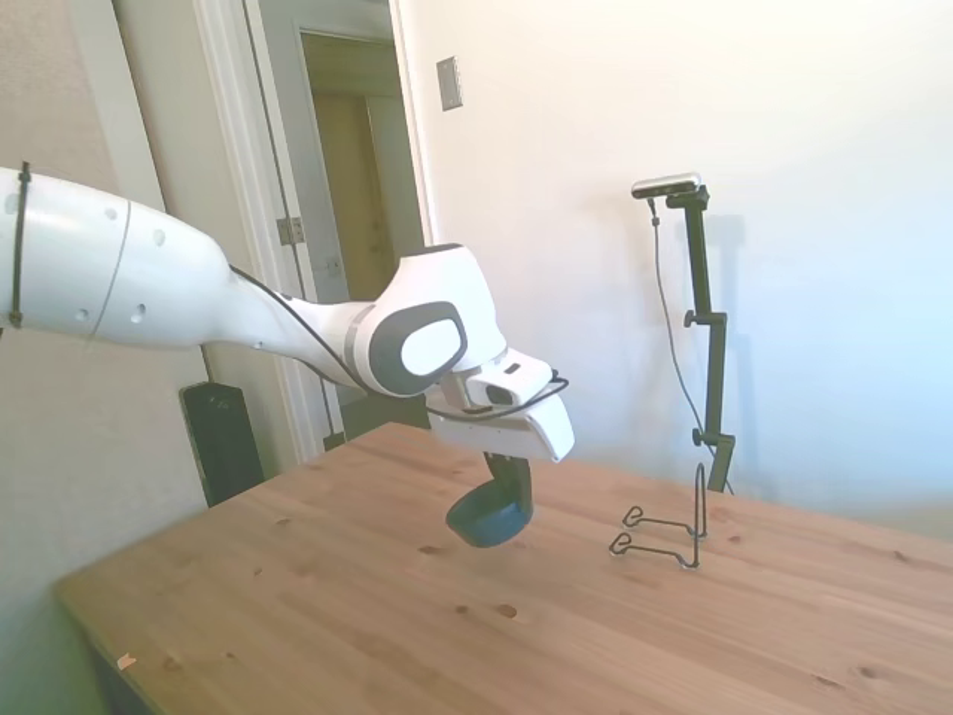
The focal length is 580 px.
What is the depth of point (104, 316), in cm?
40.5
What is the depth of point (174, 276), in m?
0.422
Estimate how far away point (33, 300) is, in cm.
38.0
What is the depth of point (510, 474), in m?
0.707
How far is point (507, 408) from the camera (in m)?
0.628
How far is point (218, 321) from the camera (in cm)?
47.5
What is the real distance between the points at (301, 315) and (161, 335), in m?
0.188
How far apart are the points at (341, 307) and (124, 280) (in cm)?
25.9
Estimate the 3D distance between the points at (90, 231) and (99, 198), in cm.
3.3
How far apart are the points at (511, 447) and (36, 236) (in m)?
0.474
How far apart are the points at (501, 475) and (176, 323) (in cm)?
41.9
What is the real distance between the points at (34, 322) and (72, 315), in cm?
2.5
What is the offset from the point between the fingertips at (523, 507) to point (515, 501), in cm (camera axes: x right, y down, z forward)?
-1.1, -1.1, -1.6
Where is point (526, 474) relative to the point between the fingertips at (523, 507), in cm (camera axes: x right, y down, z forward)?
0.2, -4.7, -2.4
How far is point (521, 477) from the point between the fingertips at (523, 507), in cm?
5.4
